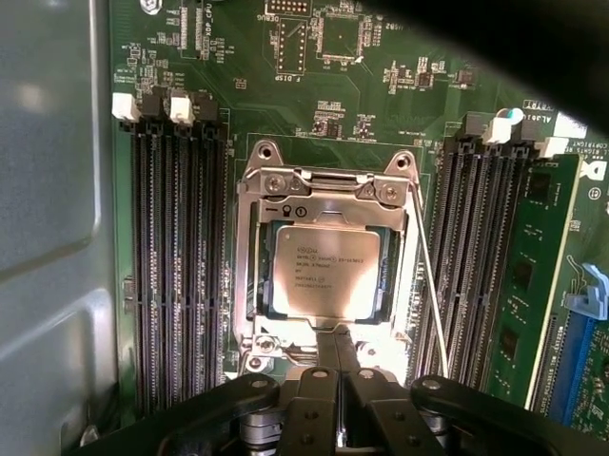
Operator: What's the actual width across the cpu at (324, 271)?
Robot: Probably around 4.4 cm.
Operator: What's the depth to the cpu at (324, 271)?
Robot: About 15.5 cm from the camera.
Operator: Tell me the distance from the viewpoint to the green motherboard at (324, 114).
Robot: It's roughly 15.0 cm from the lens.
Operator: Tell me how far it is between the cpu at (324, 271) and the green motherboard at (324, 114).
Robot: That's roughly 6.3 cm.
